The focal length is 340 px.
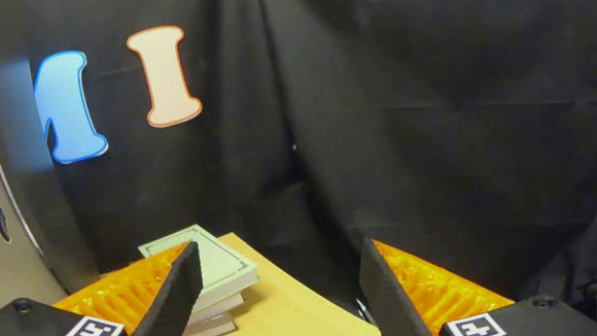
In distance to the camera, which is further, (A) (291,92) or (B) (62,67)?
(A) (291,92)

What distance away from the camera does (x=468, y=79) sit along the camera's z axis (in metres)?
0.676

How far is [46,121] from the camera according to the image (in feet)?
1.981

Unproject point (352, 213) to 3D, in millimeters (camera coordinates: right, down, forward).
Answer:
(158, 155, 950)

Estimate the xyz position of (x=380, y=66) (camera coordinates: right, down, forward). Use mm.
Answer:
(211, -284, 775)

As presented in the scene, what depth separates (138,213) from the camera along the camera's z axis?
0.829 metres

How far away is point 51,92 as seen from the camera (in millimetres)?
603

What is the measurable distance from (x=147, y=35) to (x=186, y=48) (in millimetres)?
127

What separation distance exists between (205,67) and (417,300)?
93.4cm

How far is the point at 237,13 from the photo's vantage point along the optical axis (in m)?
0.878

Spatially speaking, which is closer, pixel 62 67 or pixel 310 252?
pixel 62 67

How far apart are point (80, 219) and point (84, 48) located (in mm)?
500

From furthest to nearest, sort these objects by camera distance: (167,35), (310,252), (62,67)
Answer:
(310,252)
(167,35)
(62,67)

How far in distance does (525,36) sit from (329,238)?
2.799 feet

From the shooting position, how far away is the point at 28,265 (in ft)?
0.862

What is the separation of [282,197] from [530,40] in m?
0.871

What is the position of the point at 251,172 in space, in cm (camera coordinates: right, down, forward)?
(-14.6, 1.9, 102.5)

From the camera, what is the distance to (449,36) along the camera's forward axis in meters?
0.660

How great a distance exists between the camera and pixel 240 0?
34.25 inches

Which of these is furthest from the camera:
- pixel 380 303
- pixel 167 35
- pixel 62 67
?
pixel 167 35

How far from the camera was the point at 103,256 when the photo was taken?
2.527 feet

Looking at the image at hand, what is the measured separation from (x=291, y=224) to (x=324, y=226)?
0.371ft

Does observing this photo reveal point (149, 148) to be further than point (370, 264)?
Yes
